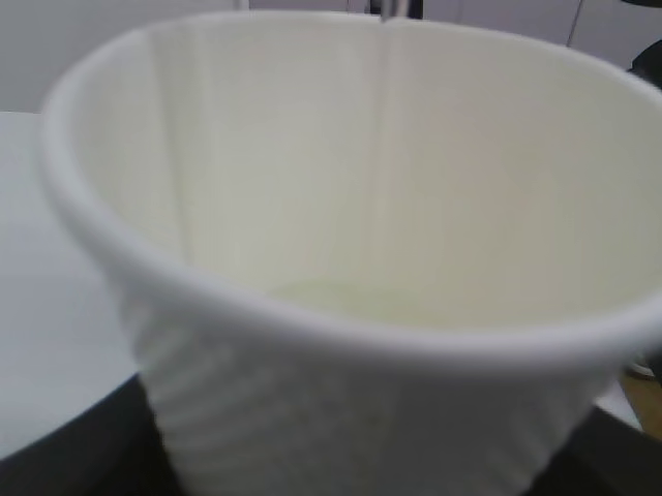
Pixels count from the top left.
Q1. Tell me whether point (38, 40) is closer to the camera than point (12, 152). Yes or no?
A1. no

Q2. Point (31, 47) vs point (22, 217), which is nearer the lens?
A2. point (22, 217)

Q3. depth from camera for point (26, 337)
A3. 28.9 centimeters

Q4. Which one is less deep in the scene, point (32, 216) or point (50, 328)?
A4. point (50, 328)

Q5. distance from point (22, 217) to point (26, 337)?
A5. 13.4 centimeters

